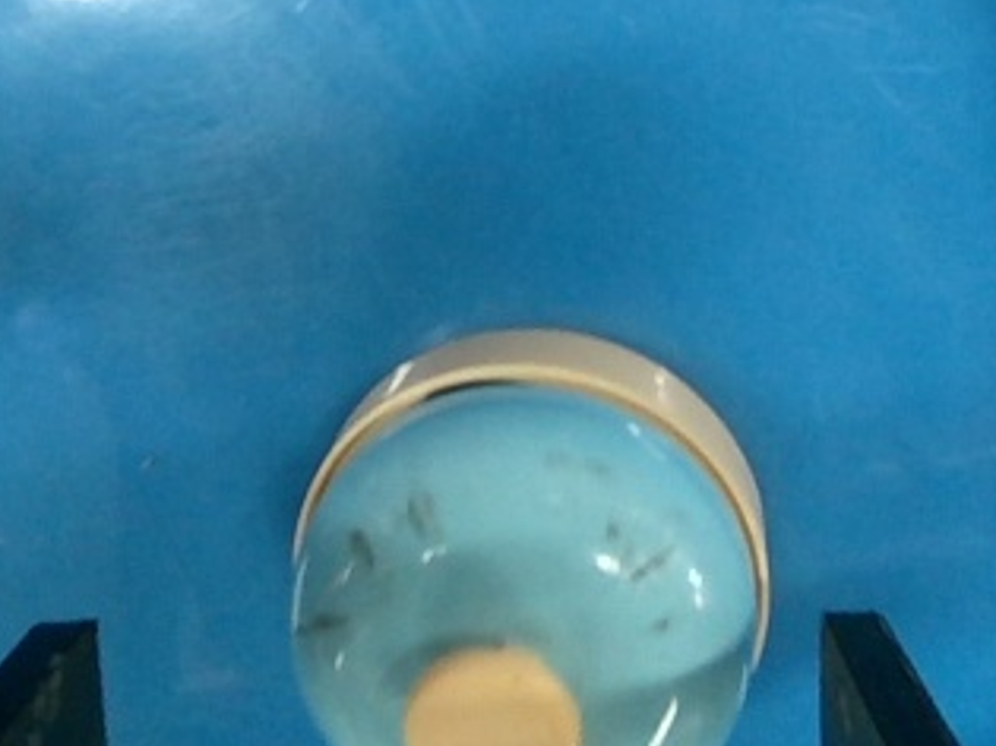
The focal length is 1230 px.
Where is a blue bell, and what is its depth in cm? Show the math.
Position in the image: (529, 595)
Edge pixels: (292, 592), (769, 592)
Size in the image = 769 − 292 = 477 px
True size ≈ 5.9 cm
Depth = focal length × true size ÷ size in the image = 1230 × 5.9 ÷ 477 = 15.2 cm
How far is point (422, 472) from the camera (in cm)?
14.7
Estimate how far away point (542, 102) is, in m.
0.162
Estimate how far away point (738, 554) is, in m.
0.148
